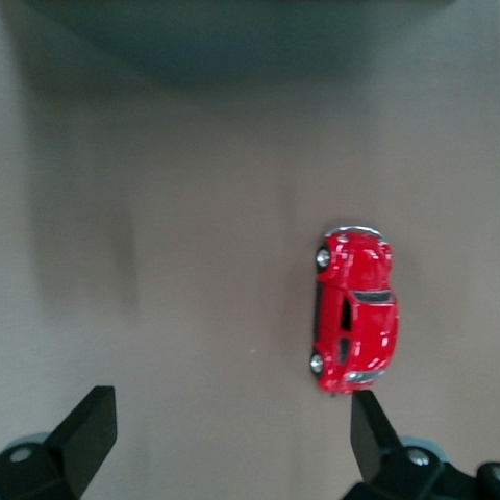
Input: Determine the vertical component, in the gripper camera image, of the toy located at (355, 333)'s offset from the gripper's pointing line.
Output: Up 1.1 cm.
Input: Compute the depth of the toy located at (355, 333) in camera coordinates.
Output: 21.2 cm.
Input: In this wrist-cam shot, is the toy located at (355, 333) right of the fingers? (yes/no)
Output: Yes.
